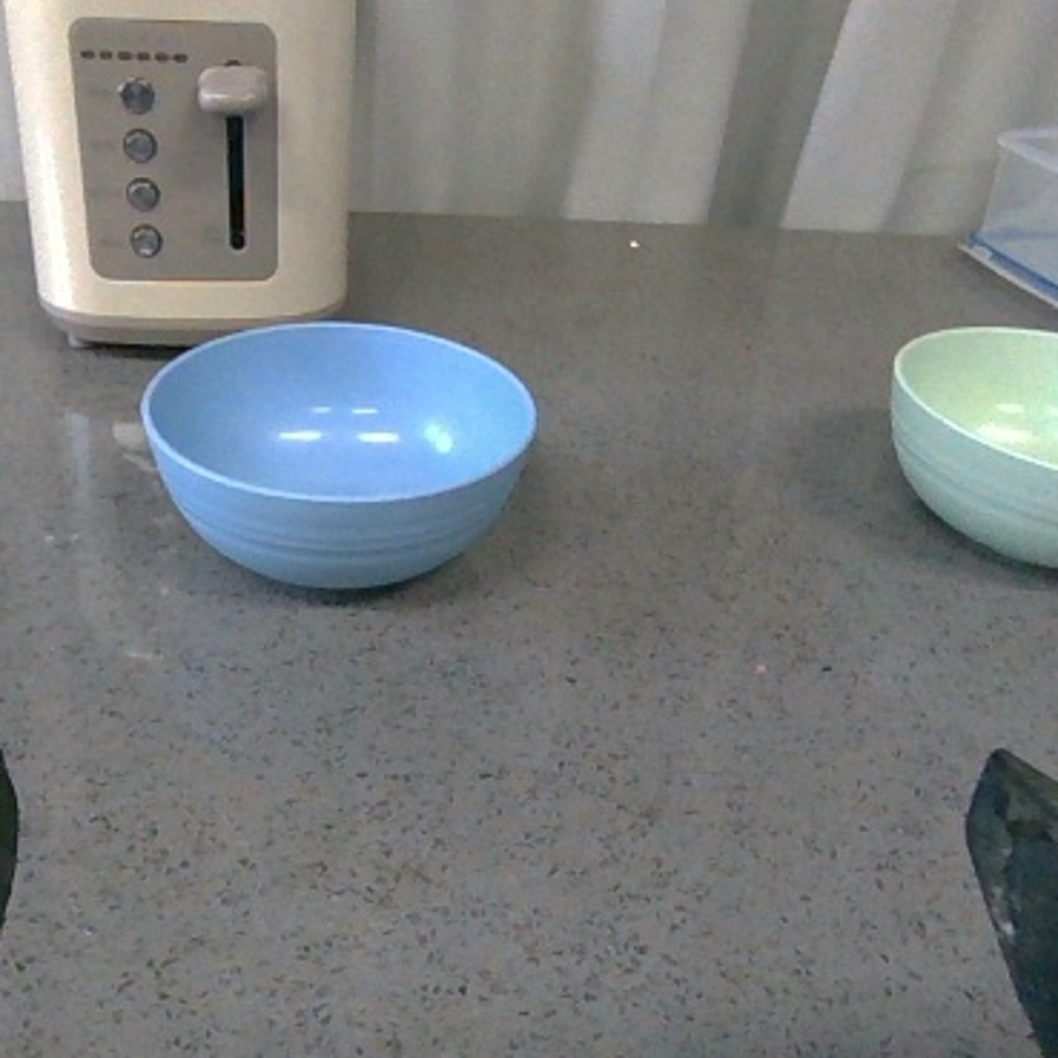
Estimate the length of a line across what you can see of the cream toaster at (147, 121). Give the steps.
Actual span ≈ 14.3 cm
Edges: (21, 121), (348, 121)
Span in the image = 348 - 21 = 327 px
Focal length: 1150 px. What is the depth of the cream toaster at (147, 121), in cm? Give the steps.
Distance from the camera = focal length × actual span / span in the image = 1150 × 14.3 / 327 = 50.3 cm
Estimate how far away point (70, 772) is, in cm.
32.0
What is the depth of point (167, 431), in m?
0.398
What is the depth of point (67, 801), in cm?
31.1
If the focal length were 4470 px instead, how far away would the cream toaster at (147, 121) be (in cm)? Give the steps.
Distance from the camera = focal length × actual span / span in the image = 4470 × 14.3 / 327 = 195.5 cm
